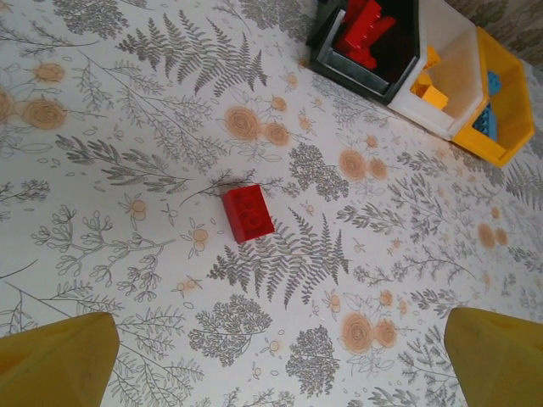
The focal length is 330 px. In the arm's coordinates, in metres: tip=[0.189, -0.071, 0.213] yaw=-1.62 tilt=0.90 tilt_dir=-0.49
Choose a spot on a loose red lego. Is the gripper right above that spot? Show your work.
Loose red lego: at (247, 213)
Going straight down, the gripper lands at: (161, 321)
Offset right in the image ≈ 0.064 m
Offset up in the image ≈ 0.092 m
Image right, in the arm's axes = (cos(yaw), sin(yaw)) = (cos(-1.62), sin(-1.62)) = (-0.049, -0.999)
Image up, in the arm's axes = (-sin(yaw), cos(yaw)) = (0.999, -0.049)
Move = offset right · image right + offset up · image up = 0.064 · (-0.049, -0.999) + 0.092 · (0.999, -0.049) = (0.089, -0.068) m
Target = tip + move = (0.189, -0.071) + (0.089, -0.068) = (0.278, -0.139) m
Distance to move = √(0.089² + (-0.068)²) = 0.112 m
Lined up (within 0.02 m)? 0.112 ≥ 0.02, so no
